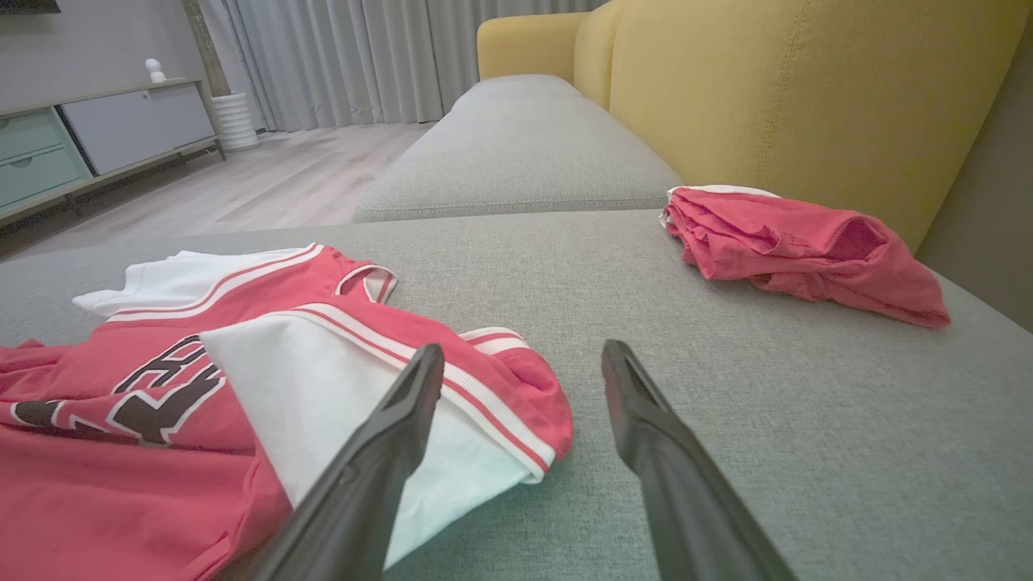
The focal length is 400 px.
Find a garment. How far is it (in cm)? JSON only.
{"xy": [816, 252], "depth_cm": 24.4}
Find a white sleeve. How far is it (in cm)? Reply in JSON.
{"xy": [173, 281], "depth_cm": 29.0}
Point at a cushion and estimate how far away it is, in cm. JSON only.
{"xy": [855, 410], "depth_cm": 19.3}
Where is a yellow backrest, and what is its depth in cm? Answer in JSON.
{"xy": [812, 99], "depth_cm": 46.8}
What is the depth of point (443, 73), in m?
3.215
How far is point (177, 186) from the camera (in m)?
2.141
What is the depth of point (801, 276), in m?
0.252
